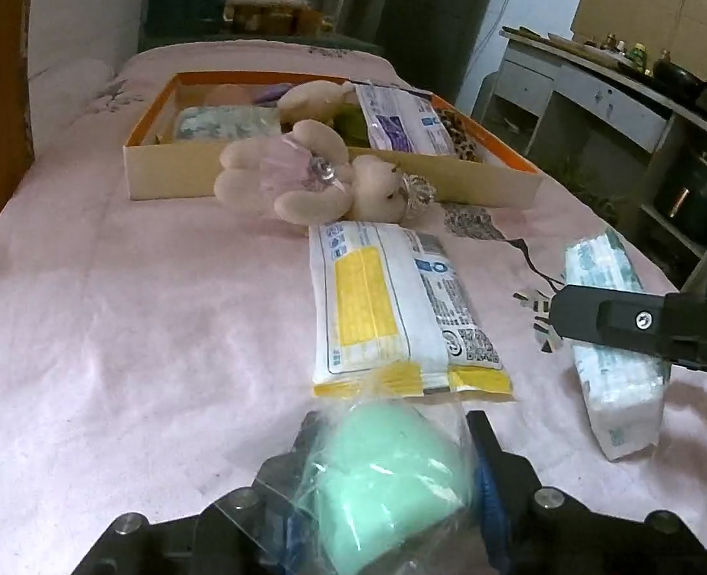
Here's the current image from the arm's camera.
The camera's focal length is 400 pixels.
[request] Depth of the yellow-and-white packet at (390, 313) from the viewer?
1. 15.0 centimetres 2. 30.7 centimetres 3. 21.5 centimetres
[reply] 1
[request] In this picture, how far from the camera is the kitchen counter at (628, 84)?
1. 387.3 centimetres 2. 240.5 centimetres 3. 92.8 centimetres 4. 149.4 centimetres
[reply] 3
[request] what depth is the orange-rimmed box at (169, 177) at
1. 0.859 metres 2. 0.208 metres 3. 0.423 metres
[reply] 2
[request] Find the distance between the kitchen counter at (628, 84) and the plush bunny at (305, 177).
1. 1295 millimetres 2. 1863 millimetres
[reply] 1
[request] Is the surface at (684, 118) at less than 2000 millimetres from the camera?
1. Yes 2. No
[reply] 1
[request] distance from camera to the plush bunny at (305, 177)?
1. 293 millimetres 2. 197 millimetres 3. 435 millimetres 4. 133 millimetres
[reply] 2
